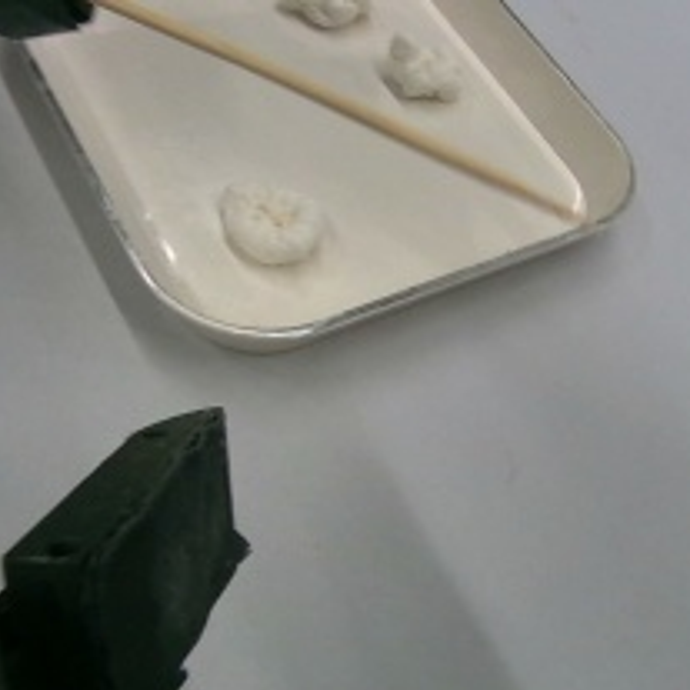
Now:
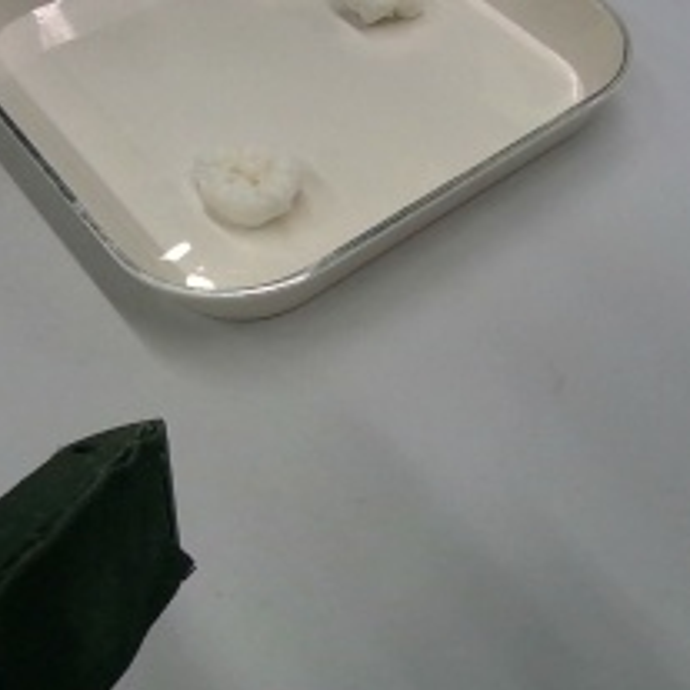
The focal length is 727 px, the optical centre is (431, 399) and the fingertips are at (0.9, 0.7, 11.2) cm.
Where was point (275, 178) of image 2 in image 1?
[299, 226]
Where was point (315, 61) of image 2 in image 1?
[350, 120]
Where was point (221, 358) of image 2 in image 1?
[213, 383]
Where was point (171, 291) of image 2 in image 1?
[184, 314]
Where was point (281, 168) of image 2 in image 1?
[307, 218]
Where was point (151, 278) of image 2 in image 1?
[168, 297]
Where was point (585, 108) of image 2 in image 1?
[589, 231]
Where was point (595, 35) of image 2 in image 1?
[605, 163]
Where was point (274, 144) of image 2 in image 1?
[302, 192]
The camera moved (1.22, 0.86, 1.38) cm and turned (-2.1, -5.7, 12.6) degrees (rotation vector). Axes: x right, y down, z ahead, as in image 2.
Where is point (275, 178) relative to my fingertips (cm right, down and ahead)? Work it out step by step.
In image 1: (299, 226)
Lens distortion: small
With the camera's turn undone = (299, 226) rotated by (2.1, 5.7, -12.6) degrees = (334, 226)
Disparity in x = 334 - 275 = 59 px
Pixels from centre = 334 - 431 = -97 px
Depth = (focal length * move right - pixels from centre * move ahead) / disparity = (727 * 1.22 - (-97) * 1.38) / 59 = (886.94 - (-133.86)) / 59 = 1020.8 / 59 = 17.3 cm
Right of the camera = (x - centre x) * depth / focal length = (275 - 431) * 17.3 / 727 = -3.7 cm
Down from the camera = (y - centre y) * depth / focal length = (178 - 399) * 17.3 / 727 = -5.3 cm
Offset = (right, down, depth) - fingertips = (-3.7, -5.3, 17.3) - (0.9, 0.7, 11.2) = (-4.6, -6.0, 6.1) cm
Is that point where the fingertips would close? no
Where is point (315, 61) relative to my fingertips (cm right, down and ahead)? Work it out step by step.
In image 1: (350, 120)
Lens distortion: small
With the camera's turn undone = (350, 120) rotated by (2.1, 5.7, -12.6) degrees = (360, 109)
Disparity in y = 109 - 61 = 48 px
Pixels from centre = 109 - 399 = -290 px
Depth = (focal length * move down - pixels from centre * move ahead) / disparity = (727 * 0.86 - (-290) * 1.38) / 48 = (625.22 - (-400.2)) / 48 = 1025.42 / 48 = 21.4 cm
Right of the camera = (x - centre x) * depth / focal length = (315 - 431) * 21.4 / 727 = -3.4 cm
Down from the camera = (y - centre y) * depth / focal length = (61 - 399) * 21.4 / 727 = -9.9 cm
Offset = (right, down, depth) - fingertips = (-3.4, -9.9, 21.4) - (0.9, 0.7, 11.2) = (-4.3, -10.6, 10.2) cm
Is that point where the fingertips would close? no
